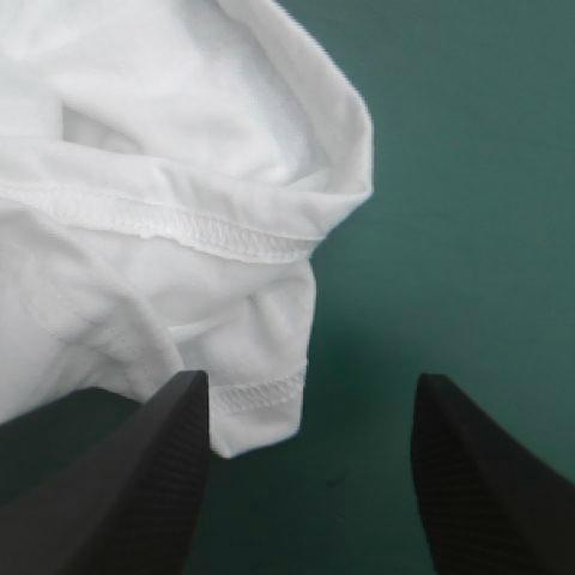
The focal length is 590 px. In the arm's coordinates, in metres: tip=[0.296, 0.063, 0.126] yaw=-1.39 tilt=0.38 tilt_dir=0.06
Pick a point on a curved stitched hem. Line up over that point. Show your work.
Curved stitched hem: pixel (228, 400)
Spot straight below the gripper: (302, 379)
Error right in the image ≈ -0.019 m
Error up in the image ≈ -0.006 m
Image right, in the arm's axes = (cos(yaw), sin(yaw)) = (cos(-1.39), sin(-1.39)) = (0.180, -0.984)
Image up, in the arm's axes = (-sin(yaw), cos(yaw)) = (0.984, 0.180)
Move = error right × image right + error up × image up = -0.019 × (0.180, -0.984) + (-0.006) × (0.984, 0.180) = (-0.009, 0.018) m
Goal = tip + move = (0.296, 0.063) + (-0.009, 0.018) = (0.287, 0.081) m
Distance to move = √((-0.009)² + 0.018²) = 0.02012 m
Lined up already (within 0.02 m)? 0.02012 ≥ 0.02, so no
